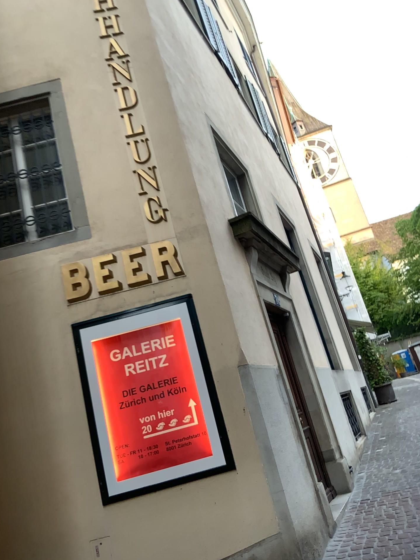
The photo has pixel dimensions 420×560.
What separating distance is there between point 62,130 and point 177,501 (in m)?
3.49

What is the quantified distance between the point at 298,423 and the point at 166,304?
191 cm

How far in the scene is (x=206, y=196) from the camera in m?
4.68

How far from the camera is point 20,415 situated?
3.84 m

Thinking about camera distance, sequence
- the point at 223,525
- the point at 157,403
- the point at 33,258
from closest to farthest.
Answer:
the point at 223,525
the point at 157,403
the point at 33,258

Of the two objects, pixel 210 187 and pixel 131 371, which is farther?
pixel 210 187

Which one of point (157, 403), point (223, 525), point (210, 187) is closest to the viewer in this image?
point (223, 525)

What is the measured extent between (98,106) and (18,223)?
1391 mm

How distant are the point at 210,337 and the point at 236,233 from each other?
4.50 ft

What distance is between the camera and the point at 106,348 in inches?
159

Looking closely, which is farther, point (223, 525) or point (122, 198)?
point (122, 198)

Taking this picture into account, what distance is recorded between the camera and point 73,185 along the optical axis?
445 cm

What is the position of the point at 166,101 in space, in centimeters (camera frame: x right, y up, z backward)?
(-44, 180, -478)

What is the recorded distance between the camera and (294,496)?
3.93 m

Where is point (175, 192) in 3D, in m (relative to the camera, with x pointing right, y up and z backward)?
(-0.32, 0.81, -4.36)

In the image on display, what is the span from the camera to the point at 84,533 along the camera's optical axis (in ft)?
11.7

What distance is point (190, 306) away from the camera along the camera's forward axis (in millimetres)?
4028

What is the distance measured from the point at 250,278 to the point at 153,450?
1.98m

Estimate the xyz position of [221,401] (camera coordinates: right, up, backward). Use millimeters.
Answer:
(92, -975, -3795)

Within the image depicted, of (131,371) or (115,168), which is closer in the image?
(131,371)

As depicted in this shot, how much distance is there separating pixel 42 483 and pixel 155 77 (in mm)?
3931

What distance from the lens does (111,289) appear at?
13.5 ft

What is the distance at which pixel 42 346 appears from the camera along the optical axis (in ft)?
13.1
